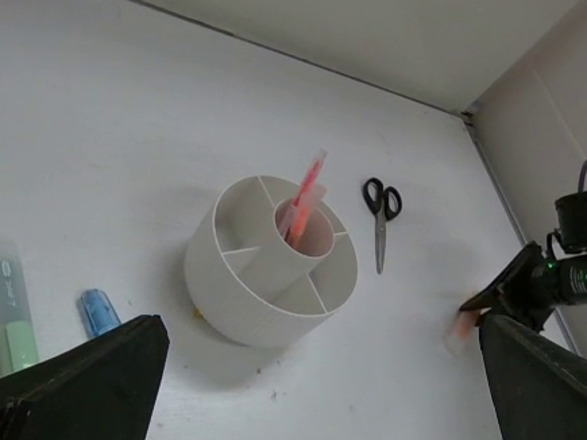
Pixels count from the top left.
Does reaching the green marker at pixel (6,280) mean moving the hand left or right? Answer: Left.
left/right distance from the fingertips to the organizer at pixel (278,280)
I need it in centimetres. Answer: Left: 5.0 cm.
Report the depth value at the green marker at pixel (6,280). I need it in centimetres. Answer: 39.6 cm.
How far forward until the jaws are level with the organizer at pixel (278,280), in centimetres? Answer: 20.2 cm.
